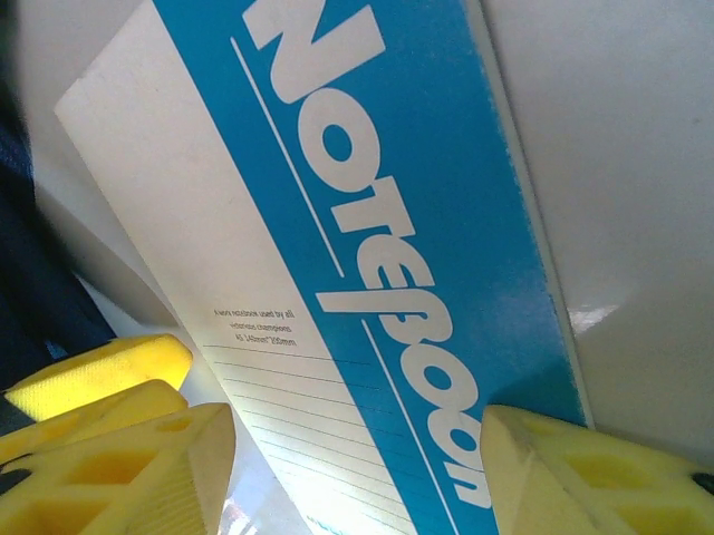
Checking: how far is the spot at pixel (73,363) from my camera right now? Round it. -> 17 centimeters
please estimate depth for the spot at pixel (454,402)
Round it. -> 10 centimeters
Give the range difference of the spot at pixel (138,126) relative to the spot at pixel (531,492). Round it. -> 5 centimeters
distance from the spot at pixel (473,200) to the spot at pixel (454,402)? Round it. -> 5 centimeters
What's the camera depth reading for the spot at pixel (213,185)? Round it. -> 11 centimeters
the camera and the spot at pixel (473,200) less than 3 centimeters apart? Reply YES or NO. -> NO
At what distance from the camera does the spot at pixel (511,338) appear? Round it. -> 8 centimeters
